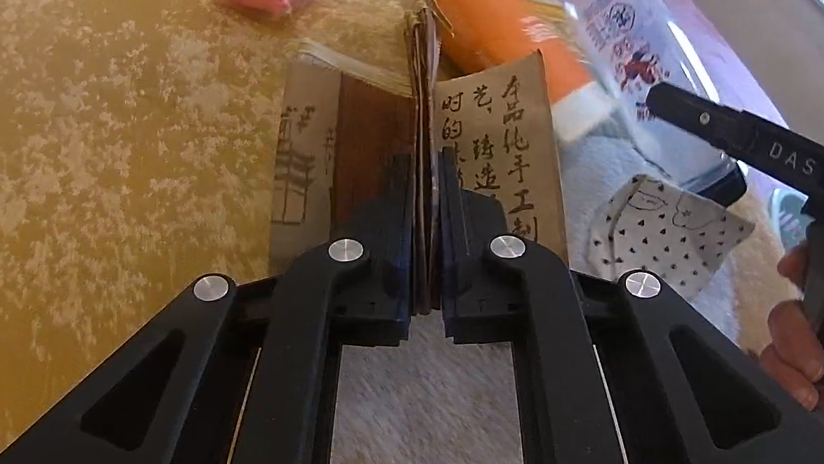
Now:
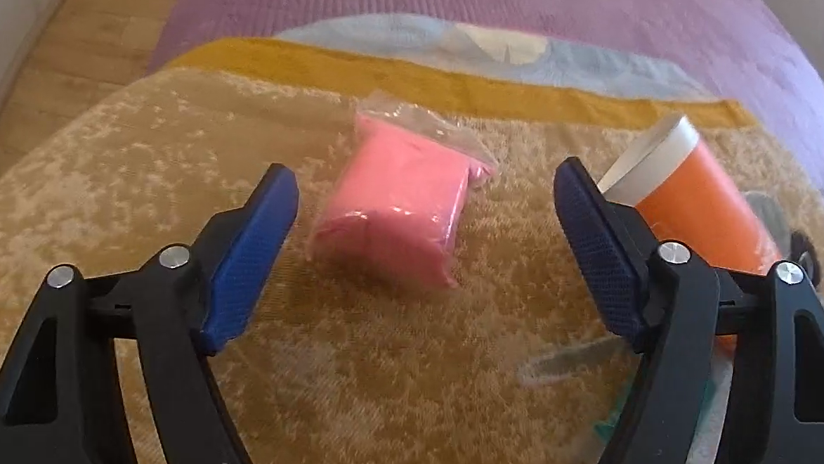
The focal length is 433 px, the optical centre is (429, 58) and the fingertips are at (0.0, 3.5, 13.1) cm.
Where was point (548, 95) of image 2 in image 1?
out of view
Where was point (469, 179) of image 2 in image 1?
out of view
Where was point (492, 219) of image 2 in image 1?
[332, 9]
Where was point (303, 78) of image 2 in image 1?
out of view
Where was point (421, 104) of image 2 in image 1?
out of view
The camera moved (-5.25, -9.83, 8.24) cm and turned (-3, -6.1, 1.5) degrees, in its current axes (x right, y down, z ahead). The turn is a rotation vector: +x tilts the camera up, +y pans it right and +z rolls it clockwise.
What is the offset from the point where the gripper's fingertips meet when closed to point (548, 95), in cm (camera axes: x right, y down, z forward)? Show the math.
Match in image 1: out of view, so can't triangulate
Estimated depth ≈ 21.6 cm
Right of the camera ≈ 6.1 cm
Down from the camera ≈ 1.9 cm
Offset = (right, down, depth) - fingertips = (6.1, 1.9, 21.6) - (0.0, 3.5, 13.1) = (6.1, -1.6, 8.5) cm
Is that point where the fingertips would close? no
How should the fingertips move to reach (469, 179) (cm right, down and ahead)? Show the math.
Match in image 1: out of view, so can't triangulate
Estimated depth ≈ 14.9 cm
Right of the camera = (x - centre x) × depth / focal length = (469 - 429) × 14.9 / 433 = 1.4 cm
Down from the camera = (y - centre y) × depth / focal length = (179 - 58) × 14.9 / 433 = 4.2 cm
Offset = (right, down, depth) - fingertips = (1.4, 4.2, 14.9) - (0.0, 3.5, 13.1) = (1.4, 0.7, 1.8) cm
Is that point where the fingertips would close? no
